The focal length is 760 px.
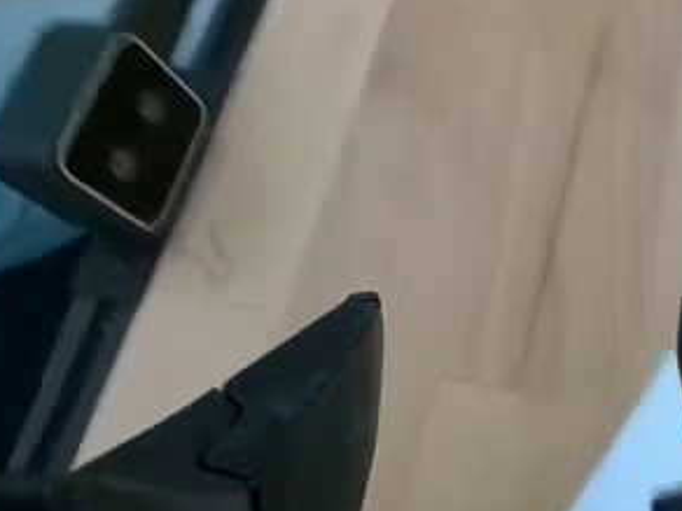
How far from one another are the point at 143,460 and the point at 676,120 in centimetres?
18.2

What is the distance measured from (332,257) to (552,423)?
0.075 metres

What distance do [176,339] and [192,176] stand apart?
0.050 m

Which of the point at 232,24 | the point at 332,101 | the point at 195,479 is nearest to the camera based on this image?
the point at 195,479

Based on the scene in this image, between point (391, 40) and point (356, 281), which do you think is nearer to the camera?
point (356, 281)

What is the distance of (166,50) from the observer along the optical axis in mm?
229

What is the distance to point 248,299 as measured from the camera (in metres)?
0.221

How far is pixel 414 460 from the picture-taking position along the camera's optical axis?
0.191m

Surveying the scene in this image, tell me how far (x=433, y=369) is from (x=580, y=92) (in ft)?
0.298

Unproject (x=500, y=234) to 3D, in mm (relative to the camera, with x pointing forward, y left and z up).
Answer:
(204, -44, 6)

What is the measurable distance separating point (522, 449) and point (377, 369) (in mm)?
97

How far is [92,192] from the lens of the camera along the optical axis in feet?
0.670

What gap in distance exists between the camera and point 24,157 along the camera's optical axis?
194mm

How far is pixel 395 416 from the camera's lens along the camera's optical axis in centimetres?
19.6

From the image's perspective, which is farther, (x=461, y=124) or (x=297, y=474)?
(x=461, y=124)

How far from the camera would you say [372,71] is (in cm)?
23.7

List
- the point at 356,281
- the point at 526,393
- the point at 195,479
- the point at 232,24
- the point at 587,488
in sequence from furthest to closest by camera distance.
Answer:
the point at 232,24
the point at 356,281
the point at 526,393
the point at 587,488
the point at 195,479

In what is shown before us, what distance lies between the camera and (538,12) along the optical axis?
0.226m

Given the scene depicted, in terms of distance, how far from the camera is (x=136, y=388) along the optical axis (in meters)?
0.222

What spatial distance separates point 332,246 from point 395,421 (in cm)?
5.3

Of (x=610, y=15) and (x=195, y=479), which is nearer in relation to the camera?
(x=195, y=479)

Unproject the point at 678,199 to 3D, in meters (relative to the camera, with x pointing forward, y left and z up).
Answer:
(0.192, -0.090, 0.015)

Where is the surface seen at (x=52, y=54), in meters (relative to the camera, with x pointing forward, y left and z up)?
(0.203, 0.073, 0.052)
